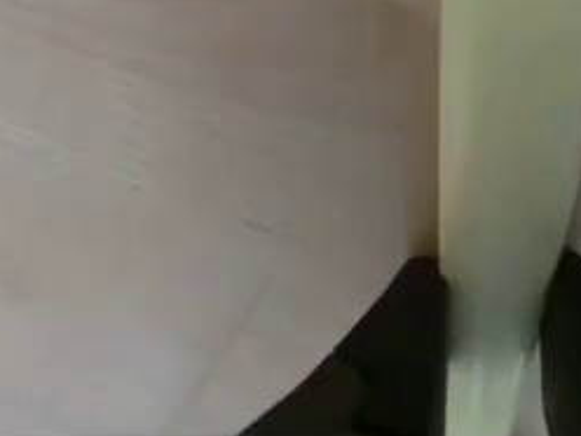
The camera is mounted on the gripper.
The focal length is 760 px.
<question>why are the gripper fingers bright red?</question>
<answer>they aren't red, the gripper fingers are black.</answer>
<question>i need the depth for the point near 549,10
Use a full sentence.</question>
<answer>Along the camera's viewing axis, the point near 549,10 is 7.3 centimetres out.</answer>
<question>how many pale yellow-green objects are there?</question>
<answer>just one</answer>
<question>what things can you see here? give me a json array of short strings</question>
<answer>["pale surface", "smooth pale yellow-green object", "black gripper fingers"]</answer>
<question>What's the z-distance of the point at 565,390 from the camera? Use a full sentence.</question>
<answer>In camera coordinates, the point at 565,390 has a depth of 8.3 centimetres.</answer>
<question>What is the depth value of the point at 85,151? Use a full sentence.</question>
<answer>The range from the camera to the point at 85,151 is 9.9 centimetres.</answer>
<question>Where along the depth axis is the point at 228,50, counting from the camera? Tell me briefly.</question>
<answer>The point at 228,50 sits 8.5 centimetres from the camera.</answer>
